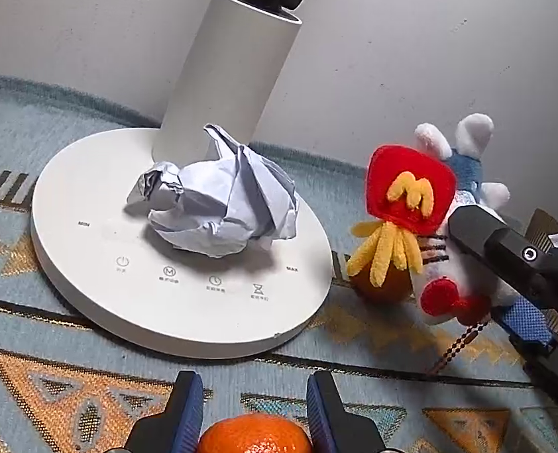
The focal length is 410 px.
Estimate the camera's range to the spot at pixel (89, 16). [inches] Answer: 9 inches.
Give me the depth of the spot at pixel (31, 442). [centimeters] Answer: 11 centimeters.
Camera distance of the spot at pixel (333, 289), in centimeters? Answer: 24 centimeters.
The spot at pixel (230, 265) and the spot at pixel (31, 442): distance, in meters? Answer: 0.12 meters.
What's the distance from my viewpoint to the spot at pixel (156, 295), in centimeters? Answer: 16 centimeters.
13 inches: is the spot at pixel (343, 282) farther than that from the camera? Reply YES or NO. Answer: NO.
